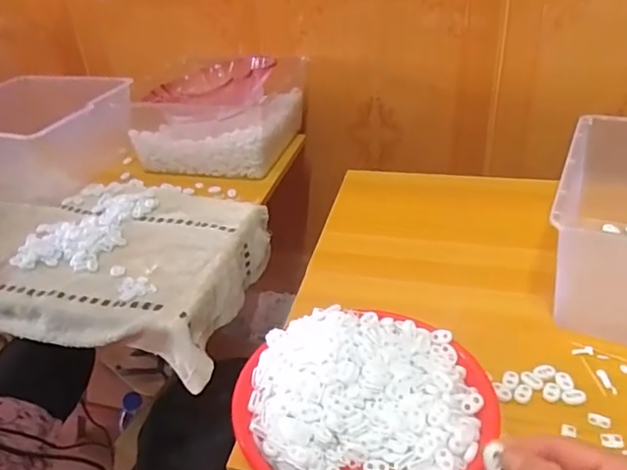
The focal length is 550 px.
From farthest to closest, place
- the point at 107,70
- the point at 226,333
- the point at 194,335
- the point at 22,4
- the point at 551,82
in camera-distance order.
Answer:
1. the point at 22,4
2. the point at 226,333
3. the point at 107,70
4. the point at 551,82
5. the point at 194,335

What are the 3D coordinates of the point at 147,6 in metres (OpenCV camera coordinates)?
(-0.326, -0.447, 1.053)

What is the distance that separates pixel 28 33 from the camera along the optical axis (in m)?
1.686

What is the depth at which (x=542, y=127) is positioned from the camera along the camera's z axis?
1023 mm

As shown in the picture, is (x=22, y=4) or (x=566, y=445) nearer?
(x=566, y=445)

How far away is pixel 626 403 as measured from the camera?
0.537 meters

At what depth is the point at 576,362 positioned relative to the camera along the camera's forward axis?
1.892ft

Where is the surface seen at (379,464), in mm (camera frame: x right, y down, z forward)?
(57, 201, 483)

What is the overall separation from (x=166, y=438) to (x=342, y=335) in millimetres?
354

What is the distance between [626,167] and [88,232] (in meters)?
0.760

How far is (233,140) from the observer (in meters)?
0.906

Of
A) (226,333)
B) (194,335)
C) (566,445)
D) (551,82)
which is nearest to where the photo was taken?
(566,445)

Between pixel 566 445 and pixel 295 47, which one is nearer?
pixel 566 445

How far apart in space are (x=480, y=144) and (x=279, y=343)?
0.671m

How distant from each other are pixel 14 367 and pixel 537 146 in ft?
3.104

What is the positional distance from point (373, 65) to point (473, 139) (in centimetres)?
23.4

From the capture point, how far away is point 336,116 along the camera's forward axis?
3.618 ft

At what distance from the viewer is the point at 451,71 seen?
39.49 inches

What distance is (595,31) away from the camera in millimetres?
925

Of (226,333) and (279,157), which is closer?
(279,157)

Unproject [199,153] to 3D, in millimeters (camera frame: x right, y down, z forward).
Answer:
(-193, -137, 914)

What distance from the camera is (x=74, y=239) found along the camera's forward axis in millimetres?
774

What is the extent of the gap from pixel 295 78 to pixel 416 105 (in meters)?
0.237
